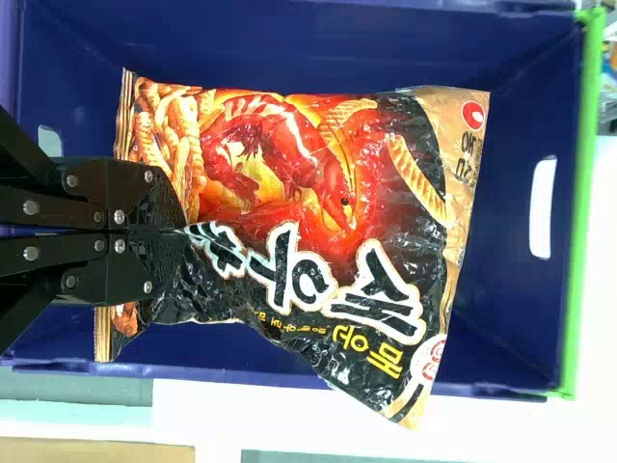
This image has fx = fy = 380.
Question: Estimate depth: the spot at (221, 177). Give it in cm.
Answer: 17.3 cm.

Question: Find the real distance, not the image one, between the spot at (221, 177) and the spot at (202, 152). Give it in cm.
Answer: 1.5 cm.

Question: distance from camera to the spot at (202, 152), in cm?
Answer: 17.5 cm.

